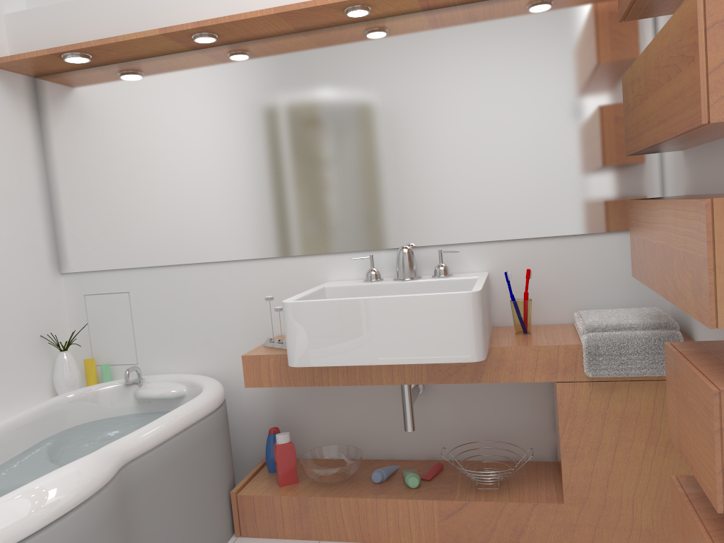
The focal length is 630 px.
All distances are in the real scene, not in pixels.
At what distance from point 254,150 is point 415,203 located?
71 cm

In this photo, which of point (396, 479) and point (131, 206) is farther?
point (131, 206)

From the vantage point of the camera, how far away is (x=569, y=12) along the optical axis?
2.24 metres

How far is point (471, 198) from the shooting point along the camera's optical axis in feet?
7.87

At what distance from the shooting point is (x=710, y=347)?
1500 millimetres

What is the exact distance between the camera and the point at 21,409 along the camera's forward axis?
2.62m

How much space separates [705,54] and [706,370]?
635 millimetres

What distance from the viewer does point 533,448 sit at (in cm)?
245

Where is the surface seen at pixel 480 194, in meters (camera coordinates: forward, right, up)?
(2.39, 0.45, 0.29)

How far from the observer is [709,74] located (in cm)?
113

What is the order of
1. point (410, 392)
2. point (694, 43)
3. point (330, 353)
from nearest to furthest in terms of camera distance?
point (694, 43) → point (330, 353) → point (410, 392)

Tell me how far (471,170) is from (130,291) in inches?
62.6

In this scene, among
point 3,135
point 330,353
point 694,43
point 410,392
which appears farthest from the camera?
point 3,135

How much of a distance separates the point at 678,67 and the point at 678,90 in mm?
45

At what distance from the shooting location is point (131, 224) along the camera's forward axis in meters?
2.77

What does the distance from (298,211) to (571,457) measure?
4.53 feet

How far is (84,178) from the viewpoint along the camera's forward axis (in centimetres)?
280

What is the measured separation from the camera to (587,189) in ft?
7.52

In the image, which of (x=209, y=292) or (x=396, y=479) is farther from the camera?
(x=209, y=292)

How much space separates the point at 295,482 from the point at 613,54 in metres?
1.98

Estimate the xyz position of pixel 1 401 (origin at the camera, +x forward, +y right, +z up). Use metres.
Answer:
(2.52, -1.45, -0.52)

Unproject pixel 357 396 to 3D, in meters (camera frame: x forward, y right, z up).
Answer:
(2.61, -0.02, -0.52)

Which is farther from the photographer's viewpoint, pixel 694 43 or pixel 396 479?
pixel 396 479
